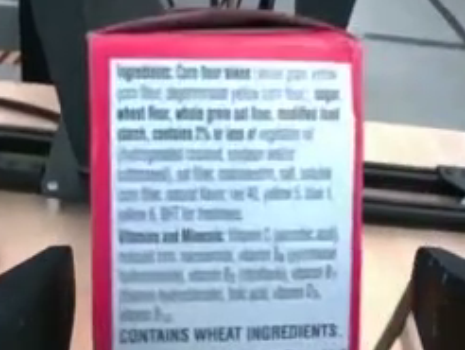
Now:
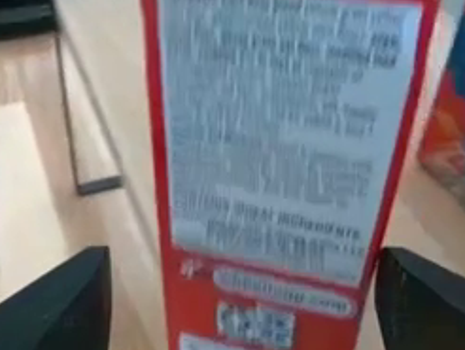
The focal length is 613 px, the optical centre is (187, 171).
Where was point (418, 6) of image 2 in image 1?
moved
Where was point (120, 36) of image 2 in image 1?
out of view
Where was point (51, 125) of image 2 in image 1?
out of view
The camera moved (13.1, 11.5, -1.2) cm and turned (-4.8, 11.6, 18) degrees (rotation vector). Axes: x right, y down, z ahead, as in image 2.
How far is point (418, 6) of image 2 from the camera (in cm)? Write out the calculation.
Same point in image 1: it moved, so can't triangulate
Depth ≈ 7.8 cm
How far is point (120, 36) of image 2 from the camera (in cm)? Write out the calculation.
Same point in image 1: out of view, so can't triangulate
Depth ≈ 30.2 cm
